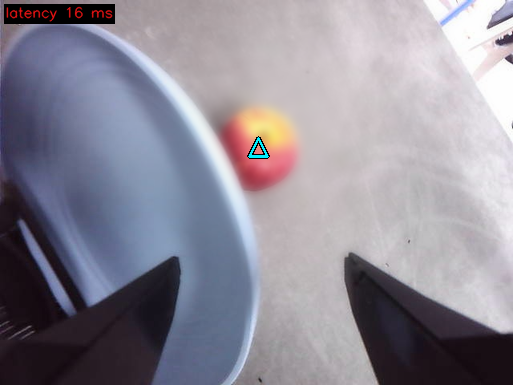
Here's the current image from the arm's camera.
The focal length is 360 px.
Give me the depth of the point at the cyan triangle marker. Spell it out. thirteen inches
